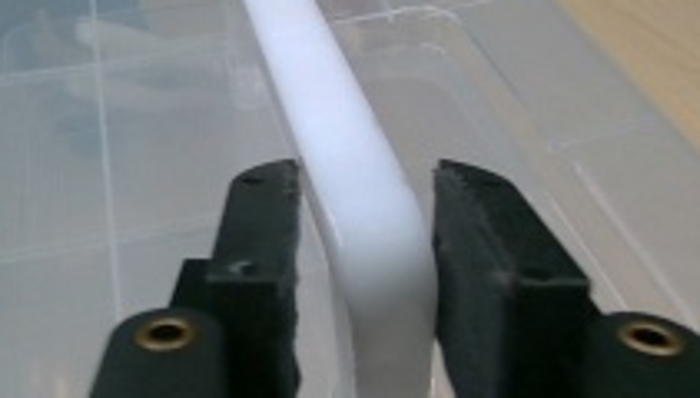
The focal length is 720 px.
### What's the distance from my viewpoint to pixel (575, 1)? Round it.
54 centimeters

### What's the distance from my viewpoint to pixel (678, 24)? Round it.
52 centimeters

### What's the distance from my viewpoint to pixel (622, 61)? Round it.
49 centimeters

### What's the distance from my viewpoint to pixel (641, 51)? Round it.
50 centimeters

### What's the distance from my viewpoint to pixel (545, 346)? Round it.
8 centimeters

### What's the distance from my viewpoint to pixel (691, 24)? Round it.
52 centimeters

